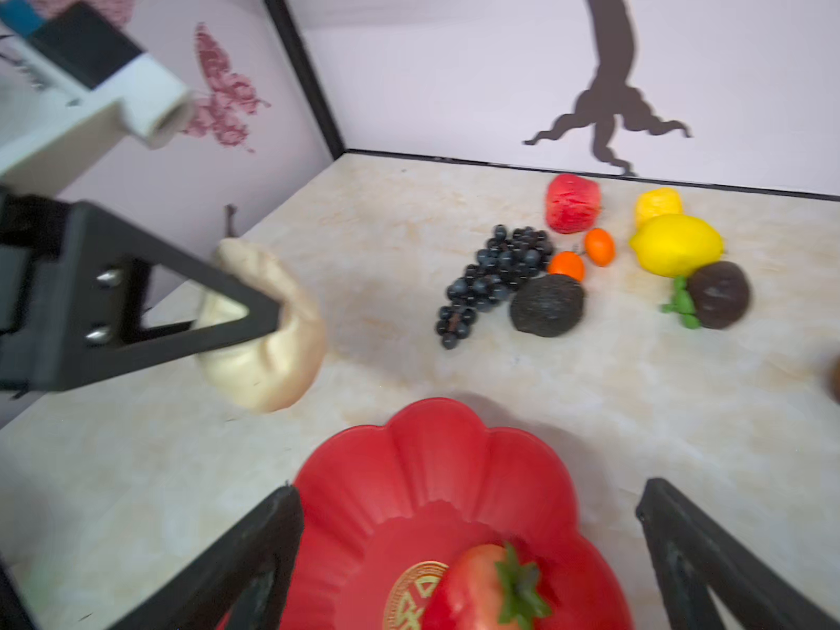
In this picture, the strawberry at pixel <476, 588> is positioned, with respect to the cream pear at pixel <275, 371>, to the right.
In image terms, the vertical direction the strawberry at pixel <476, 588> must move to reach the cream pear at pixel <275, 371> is up.
